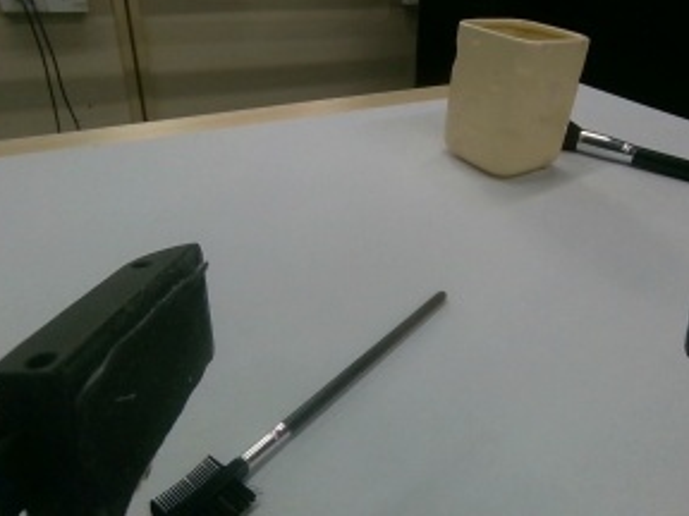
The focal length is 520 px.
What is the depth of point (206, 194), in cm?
35.2
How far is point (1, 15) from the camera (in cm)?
113.9
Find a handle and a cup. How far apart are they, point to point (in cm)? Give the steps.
Handle: at (680, 168), depth ≈ 44.8 cm
Cup: at (517, 65), depth ≈ 36.6 cm
Gap in the image plane ≈ 17.3 cm
Depth gap = 44.8 − 36.6 = 8.2 cm
Straight-line distance = √(gap in the image plane² + depth gap²) = √(17.3² + 8.2²) = 19.1 cm
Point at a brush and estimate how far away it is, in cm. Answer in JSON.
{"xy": [211, 493], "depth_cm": 17.1}
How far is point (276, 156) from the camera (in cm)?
41.6
